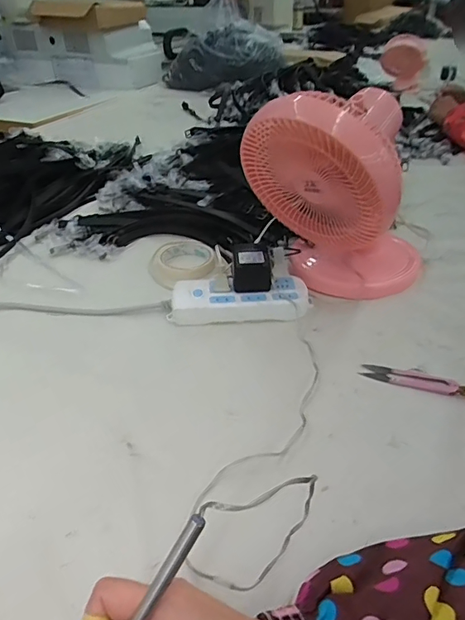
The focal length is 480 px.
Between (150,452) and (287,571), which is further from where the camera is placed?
(150,452)

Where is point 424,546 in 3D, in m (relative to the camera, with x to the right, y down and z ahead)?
(0.135, 0.166, 0.334)

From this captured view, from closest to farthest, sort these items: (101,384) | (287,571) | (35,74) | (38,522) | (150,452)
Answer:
(287,571) < (38,522) < (150,452) < (101,384) < (35,74)

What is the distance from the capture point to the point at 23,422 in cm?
51.0

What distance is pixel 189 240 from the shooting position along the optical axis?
811 mm

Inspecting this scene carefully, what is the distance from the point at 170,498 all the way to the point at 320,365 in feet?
0.783

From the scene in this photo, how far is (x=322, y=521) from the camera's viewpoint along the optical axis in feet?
1.314

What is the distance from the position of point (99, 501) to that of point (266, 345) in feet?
0.868

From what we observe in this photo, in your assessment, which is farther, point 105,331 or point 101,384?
point 105,331

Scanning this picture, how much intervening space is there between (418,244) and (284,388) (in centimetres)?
40.8

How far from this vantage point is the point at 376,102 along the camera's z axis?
0.668 meters

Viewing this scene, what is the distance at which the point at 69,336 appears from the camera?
1.997ft

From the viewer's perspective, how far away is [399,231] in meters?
0.817

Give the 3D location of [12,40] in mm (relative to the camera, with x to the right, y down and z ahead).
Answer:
(-906, -1114, 1961)

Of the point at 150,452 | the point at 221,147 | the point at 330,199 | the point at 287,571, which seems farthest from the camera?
the point at 221,147

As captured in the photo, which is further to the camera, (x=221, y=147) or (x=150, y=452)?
(x=221, y=147)

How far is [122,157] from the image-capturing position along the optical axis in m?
1.140

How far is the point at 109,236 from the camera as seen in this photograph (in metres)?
0.814

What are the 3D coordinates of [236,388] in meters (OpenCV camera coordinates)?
(0.004, 0.088, 0.537)

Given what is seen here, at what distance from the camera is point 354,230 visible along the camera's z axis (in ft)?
2.034

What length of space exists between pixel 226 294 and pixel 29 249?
37.1cm

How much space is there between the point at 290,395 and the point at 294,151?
11.39 inches

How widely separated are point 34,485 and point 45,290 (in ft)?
1.123
